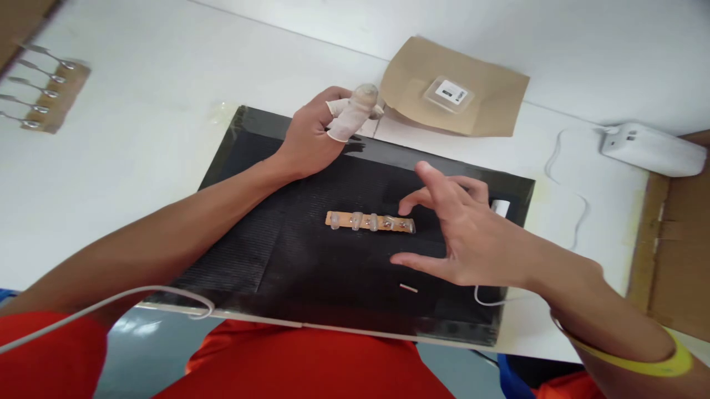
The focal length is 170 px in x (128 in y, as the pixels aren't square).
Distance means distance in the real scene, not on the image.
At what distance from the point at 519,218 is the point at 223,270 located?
0.42 m

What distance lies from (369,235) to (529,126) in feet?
1.10

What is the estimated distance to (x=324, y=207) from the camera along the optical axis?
0.23 metres

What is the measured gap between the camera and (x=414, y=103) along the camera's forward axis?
0.25 metres

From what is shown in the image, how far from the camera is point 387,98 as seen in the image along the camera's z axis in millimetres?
249

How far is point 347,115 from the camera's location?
13.6 centimetres

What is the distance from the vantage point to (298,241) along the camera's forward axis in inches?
8.49

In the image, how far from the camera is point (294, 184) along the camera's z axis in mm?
223

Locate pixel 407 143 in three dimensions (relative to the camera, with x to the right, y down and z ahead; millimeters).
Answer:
(76, -105, 247)

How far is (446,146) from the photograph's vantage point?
25.3 cm

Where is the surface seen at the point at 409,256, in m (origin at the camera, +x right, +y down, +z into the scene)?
(0.053, 0.074, 0.165)

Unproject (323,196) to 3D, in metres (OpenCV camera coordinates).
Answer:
(-0.040, -0.003, 0.227)

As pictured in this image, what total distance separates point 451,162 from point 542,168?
15.5cm

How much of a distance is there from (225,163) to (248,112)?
0.304 ft

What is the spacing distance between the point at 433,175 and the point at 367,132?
0.16 metres

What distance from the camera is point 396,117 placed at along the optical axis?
0.805 feet

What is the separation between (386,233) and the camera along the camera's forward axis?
0.751 ft

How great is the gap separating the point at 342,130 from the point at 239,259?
0.725 ft
